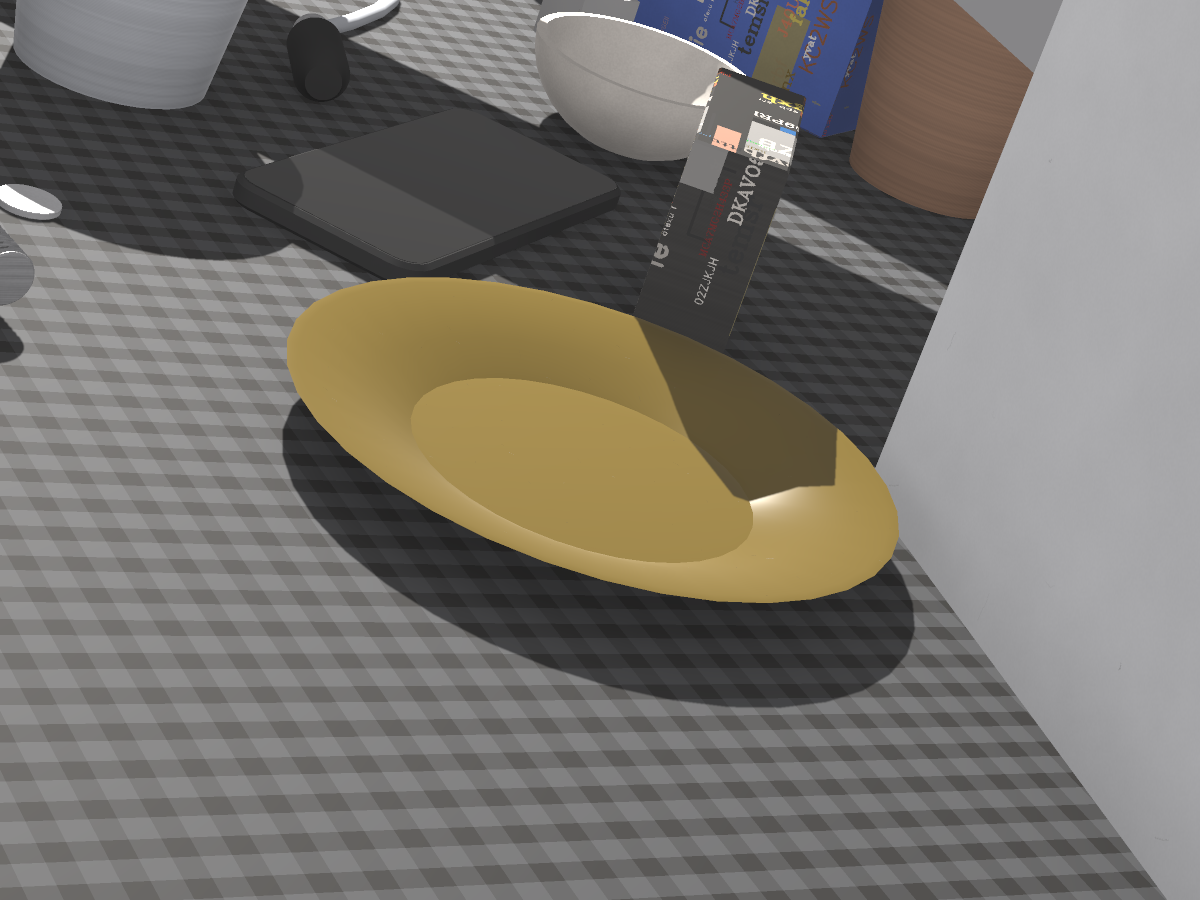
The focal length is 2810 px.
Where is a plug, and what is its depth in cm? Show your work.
Pixel: (317, 58)
Edge pixels: (290, 64), (344, 50)
Size in pixels = sqrt((344 - 290)^2 + (64 - 50)^2) = 56 px
Actual size ≈ 1.8 cm
Distance from the camera = focal length * actual size / size in pixels = 2810 * 1.8 / 56 = 90.3 cm
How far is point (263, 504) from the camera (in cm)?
67.6
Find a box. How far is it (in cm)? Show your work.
Pixel: (722, 209)
Edge pixels: (675, 193), (769, 226)
Size in pixels = sqrt((769 - 675)^2 + (226 - 193)^2) = 100 px
Actual size ≈ 2.8 cm
Distance from the camera = focal length * actual size / size in pixels = 2810 * 2.8 / 100 = 78.7 cm
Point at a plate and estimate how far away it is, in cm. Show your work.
Pixel: (592, 440)
Edge pixels: (288, 338), (896, 541)
Size in pixels = sqrt((896 - 288)^2 + (541 - 338)^2) = 641 px
Actual size ≈ 16.6 cm
Distance from the camera = focal length * actual size / size in pixels = 2810 * 16.6 / 641 = 72.8 cm
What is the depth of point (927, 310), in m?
0.944
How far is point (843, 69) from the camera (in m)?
1.065
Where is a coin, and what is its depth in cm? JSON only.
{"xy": [29, 202], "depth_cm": 78.6}
